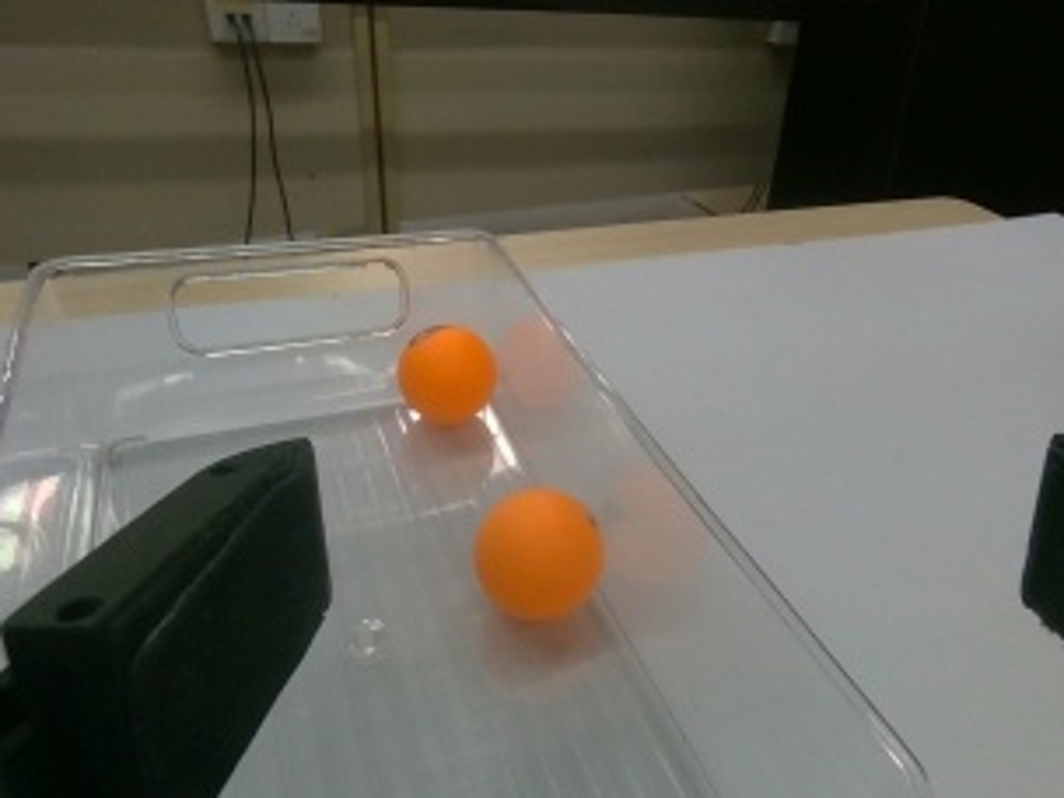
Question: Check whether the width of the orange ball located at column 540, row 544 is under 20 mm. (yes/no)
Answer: No

